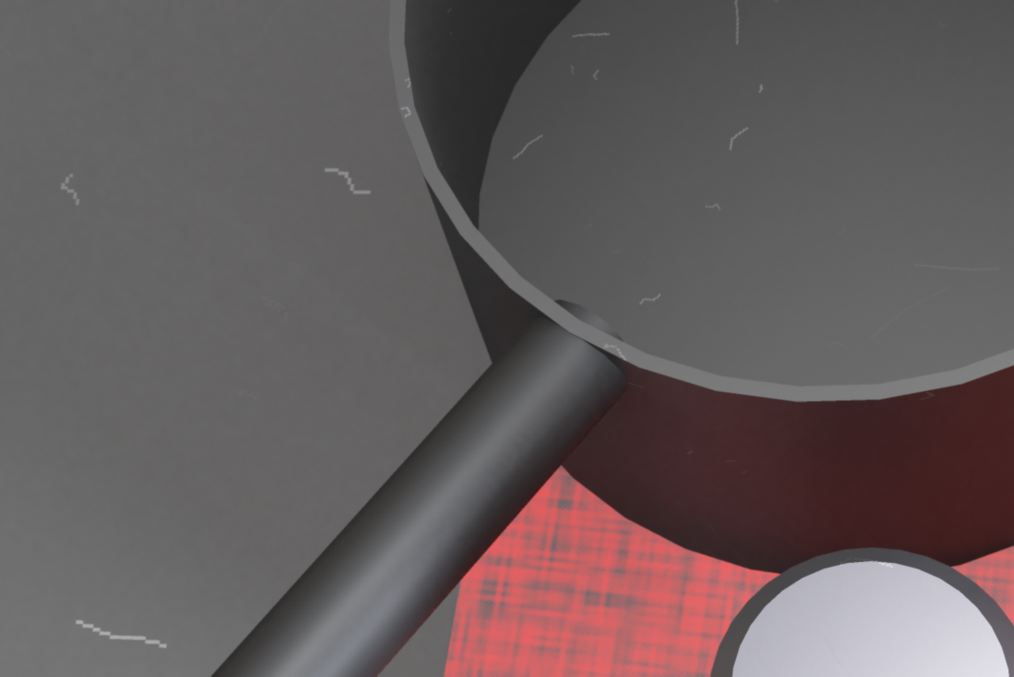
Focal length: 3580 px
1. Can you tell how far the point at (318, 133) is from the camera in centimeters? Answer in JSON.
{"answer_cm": 78.9}
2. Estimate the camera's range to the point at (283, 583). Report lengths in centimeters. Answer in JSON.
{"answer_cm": 74.4}
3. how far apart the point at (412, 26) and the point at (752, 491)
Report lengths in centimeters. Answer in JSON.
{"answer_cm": 11.2}
